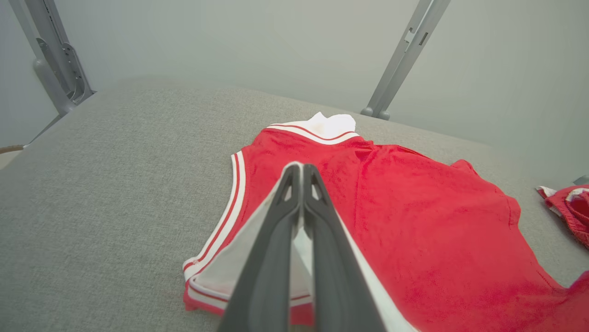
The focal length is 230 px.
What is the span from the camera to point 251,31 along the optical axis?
2.010ft

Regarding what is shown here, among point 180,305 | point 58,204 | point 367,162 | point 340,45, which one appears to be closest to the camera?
point 180,305

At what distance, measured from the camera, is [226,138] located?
1.041ft

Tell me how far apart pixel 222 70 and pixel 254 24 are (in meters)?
0.174

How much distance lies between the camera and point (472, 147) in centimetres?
48.2

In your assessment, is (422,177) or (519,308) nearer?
(519,308)

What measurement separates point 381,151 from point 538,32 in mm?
660

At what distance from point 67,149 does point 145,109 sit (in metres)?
0.108

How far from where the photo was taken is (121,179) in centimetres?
24.4

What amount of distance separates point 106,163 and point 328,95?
62.3 centimetres

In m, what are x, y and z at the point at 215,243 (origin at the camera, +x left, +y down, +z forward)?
(0.076, 0.082, 0.215)

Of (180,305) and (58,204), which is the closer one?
(180,305)

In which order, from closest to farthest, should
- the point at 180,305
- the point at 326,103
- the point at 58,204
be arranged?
the point at 180,305, the point at 58,204, the point at 326,103

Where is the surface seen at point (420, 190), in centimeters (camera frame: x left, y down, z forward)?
(-17.9, 4.5, 31.6)

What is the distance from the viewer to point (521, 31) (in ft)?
1.867

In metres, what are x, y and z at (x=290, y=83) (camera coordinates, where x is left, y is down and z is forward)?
(0.011, -0.239, 0.712)

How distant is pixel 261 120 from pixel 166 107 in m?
0.148

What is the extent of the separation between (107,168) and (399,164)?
38.7cm

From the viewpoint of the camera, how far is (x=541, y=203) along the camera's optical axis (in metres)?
0.386

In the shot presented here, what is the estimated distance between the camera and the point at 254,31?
612 millimetres

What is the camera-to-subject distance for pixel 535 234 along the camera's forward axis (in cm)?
32.2

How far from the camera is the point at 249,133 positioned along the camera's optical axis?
33.4cm

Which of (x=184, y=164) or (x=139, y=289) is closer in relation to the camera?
(x=139, y=289)
